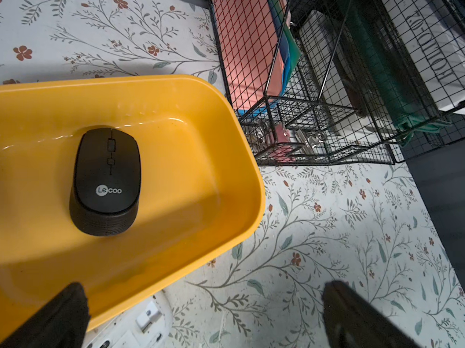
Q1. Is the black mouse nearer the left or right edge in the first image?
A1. left

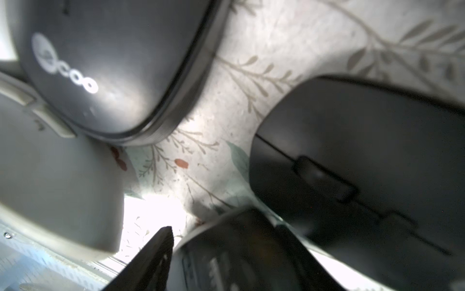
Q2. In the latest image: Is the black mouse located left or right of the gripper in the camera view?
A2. right

